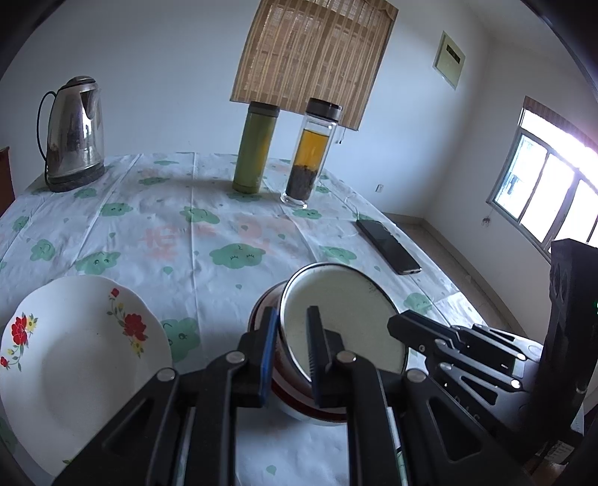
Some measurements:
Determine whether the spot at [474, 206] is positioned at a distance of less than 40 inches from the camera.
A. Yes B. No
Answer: B
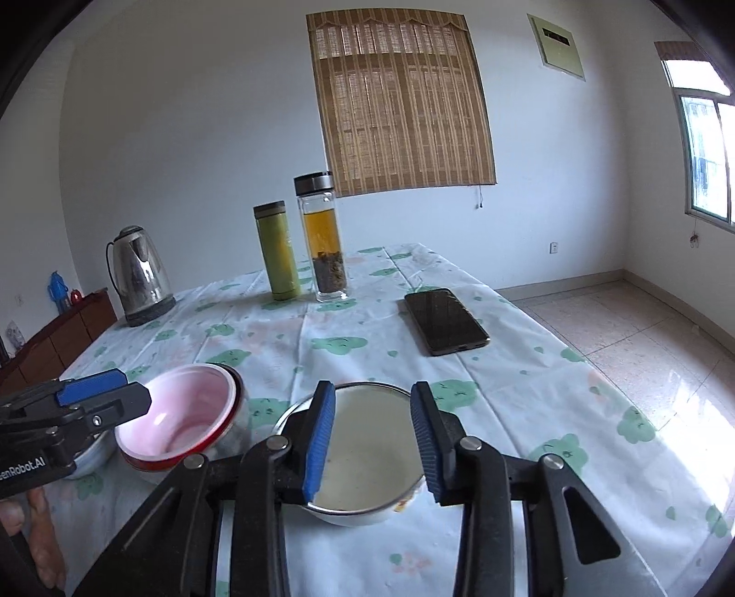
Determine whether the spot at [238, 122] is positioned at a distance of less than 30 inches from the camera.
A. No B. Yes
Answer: A
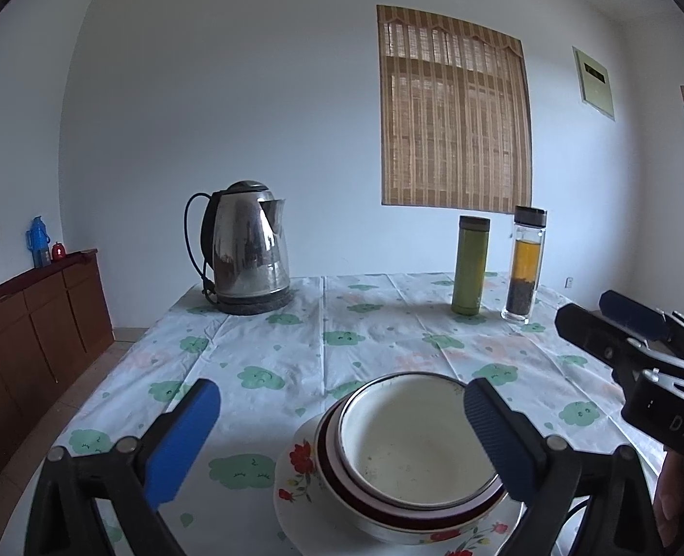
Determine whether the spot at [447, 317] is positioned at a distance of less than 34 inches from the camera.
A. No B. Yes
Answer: B
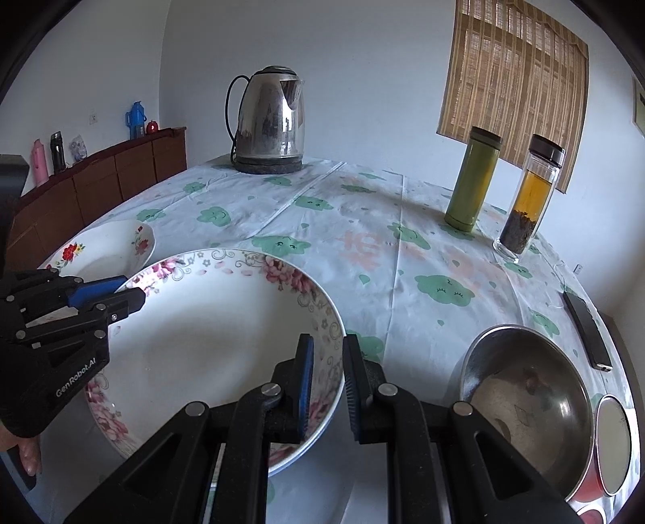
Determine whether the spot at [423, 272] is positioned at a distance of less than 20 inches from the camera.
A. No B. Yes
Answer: B
